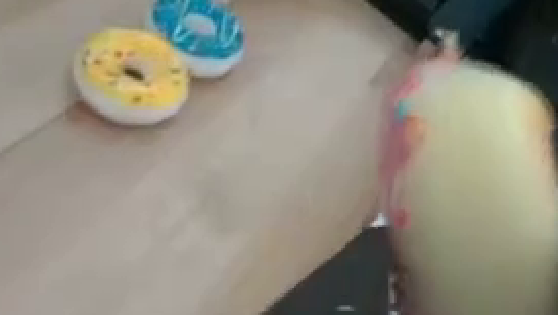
Prompt: what is distance of pixel column 115, row 178 to the camera
Spell it out.
Response: Twenty-nine centimetres.

Prompt: From where this photo was taken, how far away is pixel column 542, row 271? Spell it out.
Response: Nine centimetres.

Prompt: Estimate how far from the lens pixel column 317, row 31 is. Spell it out.
Response: Forty-one centimetres.

Prompt: What's the spatial distance between pixel column 542, row 271 and pixel column 115, row 178? Spell it out.
Response: Twenty-two centimetres.

Prompt: What depth would a depth sensor at the camera report for pixel column 125, row 68? Spell it out.
Response: Thirty centimetres.

